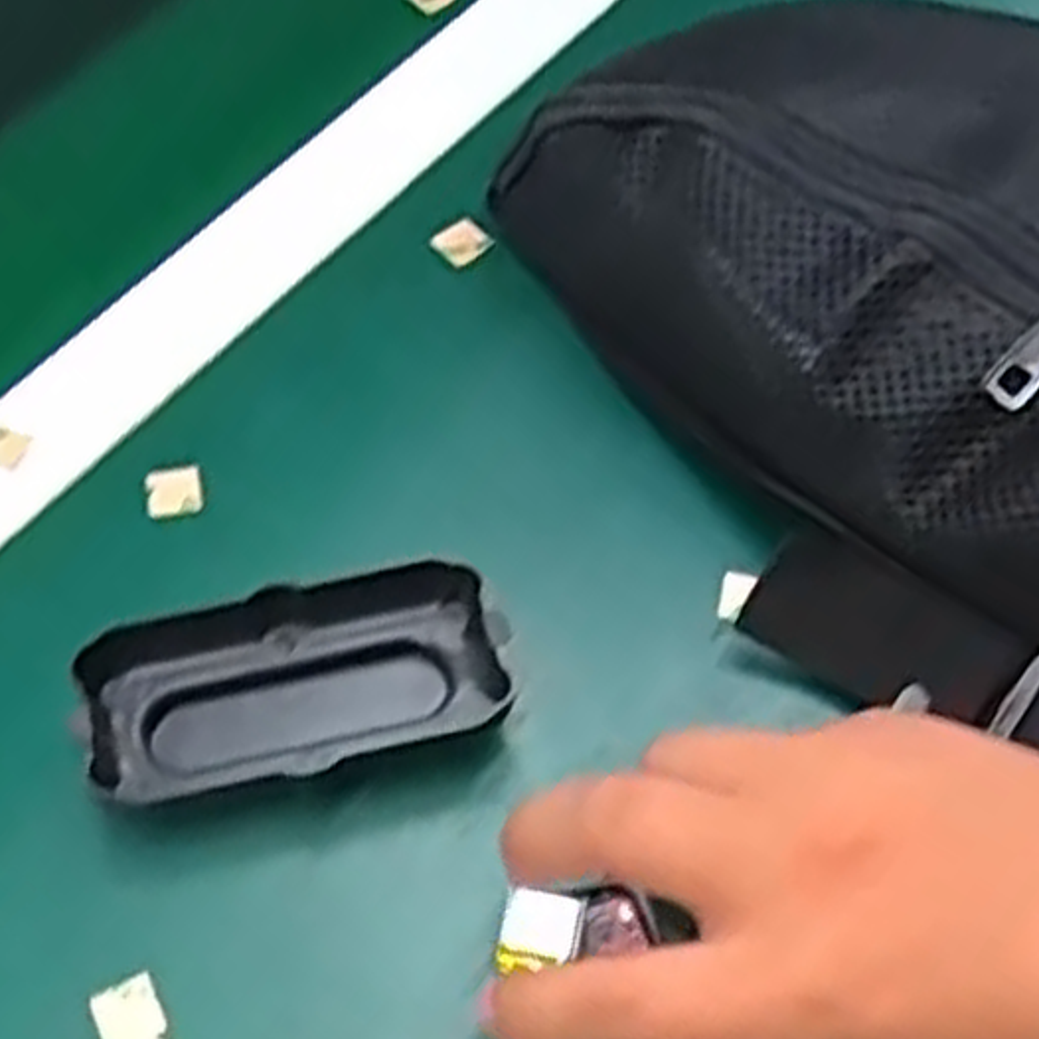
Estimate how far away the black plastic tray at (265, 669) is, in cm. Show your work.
Edges: (85, 735), (489, 628)
Actual size ≈ 11.2 cm
Apparent size = √((489 - 85)² + (735 - 628)²) = 418 px
Focal length ≈ 1450 px
Depth = focal length × actual size / apparent size = 1450 × 11.2 / 418 = 38.9 cm
